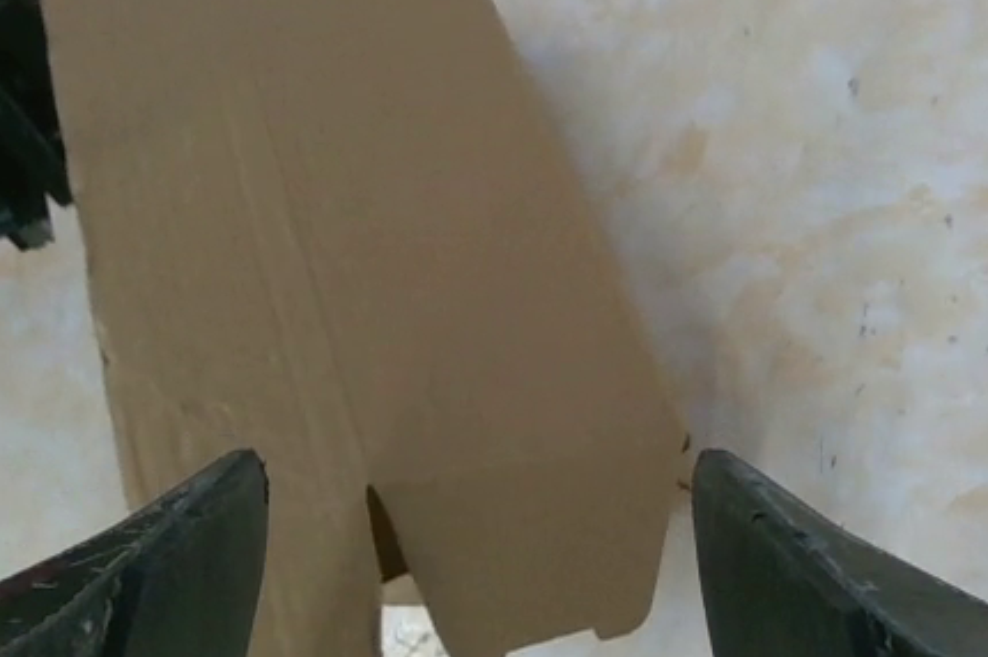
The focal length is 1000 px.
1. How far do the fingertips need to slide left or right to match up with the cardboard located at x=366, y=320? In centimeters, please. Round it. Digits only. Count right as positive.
-3
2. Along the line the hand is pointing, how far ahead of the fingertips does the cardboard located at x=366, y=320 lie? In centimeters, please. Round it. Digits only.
7
